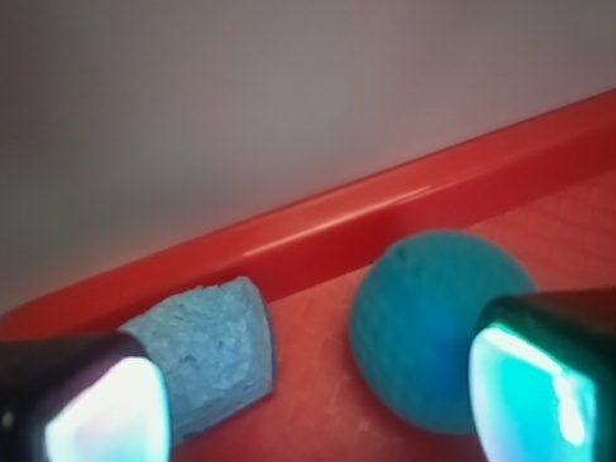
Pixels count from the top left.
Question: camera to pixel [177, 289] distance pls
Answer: roughly 10.5 cm

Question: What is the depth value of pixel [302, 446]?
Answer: roughly 10.0 cm

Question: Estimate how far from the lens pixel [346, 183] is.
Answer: roughly 11.3 cm

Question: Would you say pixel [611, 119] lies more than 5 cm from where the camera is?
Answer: yes

